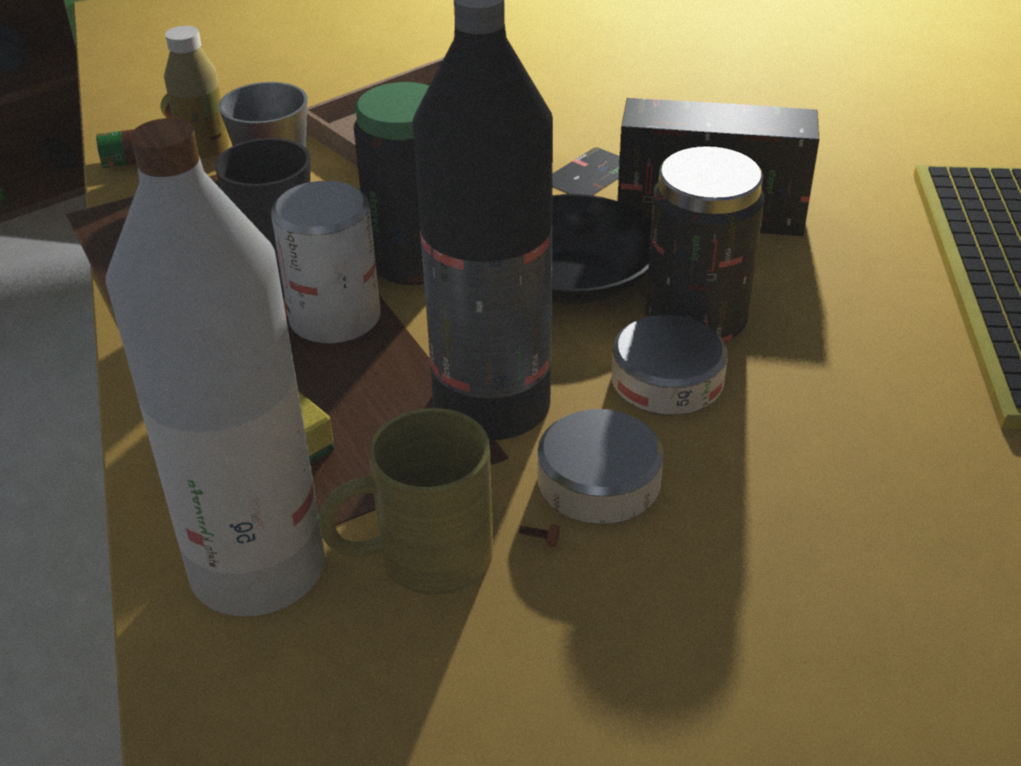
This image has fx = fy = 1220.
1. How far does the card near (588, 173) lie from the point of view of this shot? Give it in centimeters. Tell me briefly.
Maybe 116.5 centimetres.
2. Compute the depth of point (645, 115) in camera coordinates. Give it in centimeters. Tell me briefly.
The camera is 105.1 centimetres from point (645, 115).
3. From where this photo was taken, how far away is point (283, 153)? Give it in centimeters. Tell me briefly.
Looks like 100.6 centimetres.
